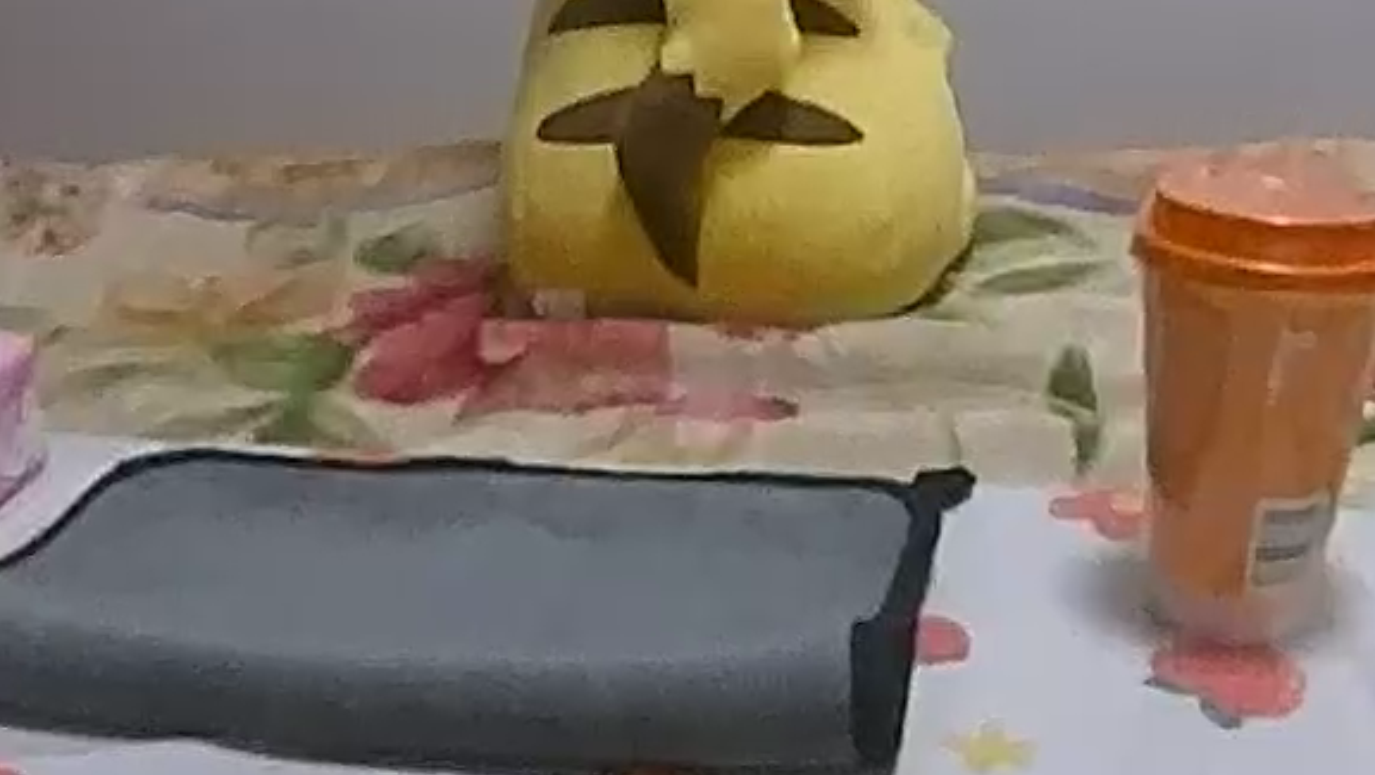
<question>For grasp planning: is the width of the orange cup more than 30 millimeters?
A: No B: Yes</question>
<answer>B</answer>
<question>Tell me which way the orange cup should move sideways to be centred in the frame.
A: left B: right</question>
<answer>A</answer>
